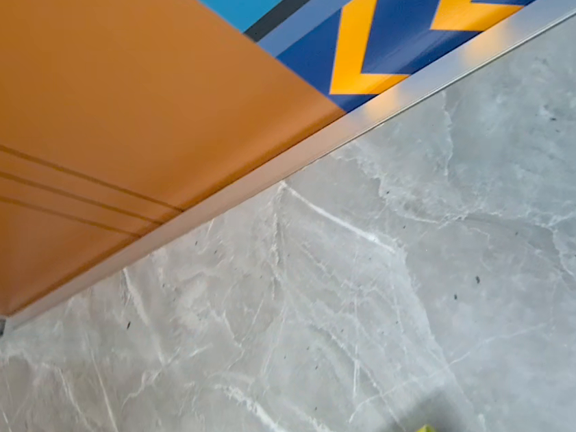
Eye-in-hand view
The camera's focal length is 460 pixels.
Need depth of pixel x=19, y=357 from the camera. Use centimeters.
Maybe 60.2 cm.
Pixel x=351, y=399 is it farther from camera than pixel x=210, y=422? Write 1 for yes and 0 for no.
0
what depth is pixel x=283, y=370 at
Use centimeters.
Pixel x=283, y=370 sits about 29.6 cm away.
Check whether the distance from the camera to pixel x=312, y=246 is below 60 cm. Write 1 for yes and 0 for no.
1
